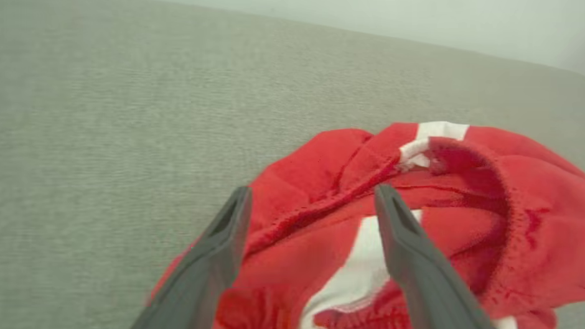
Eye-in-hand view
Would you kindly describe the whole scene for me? A crumpled red piece of fabric with white bands, which looks like clothing, lies on a plain grey-green surface. Two dark, blurry gripper fingers reach in from the bottom of the view. A paler area is visible beyond the edge of the surface at the top right.
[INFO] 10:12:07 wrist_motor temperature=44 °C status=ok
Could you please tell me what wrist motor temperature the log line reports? The log line reports a wrist motor temperature of 44 °C.
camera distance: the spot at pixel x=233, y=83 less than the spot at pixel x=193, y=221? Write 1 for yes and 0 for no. 0
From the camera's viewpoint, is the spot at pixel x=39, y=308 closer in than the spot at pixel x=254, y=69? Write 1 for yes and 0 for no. 1
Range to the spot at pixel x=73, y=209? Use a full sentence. The range from the camera to the spot at pixel x=73, y=209 is 17cm.
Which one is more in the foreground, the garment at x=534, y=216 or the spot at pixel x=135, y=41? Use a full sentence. The nearer to the camera, of the garment at x=534, y=216 and the spot at pixel x=135, y=41, is the garment at x=534, y=216.
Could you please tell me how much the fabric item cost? Sorry, the photo can't show that.
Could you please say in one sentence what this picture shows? It shows a gripper's two dark fingers over a rumpled red and white cloth item on a greyish surface.
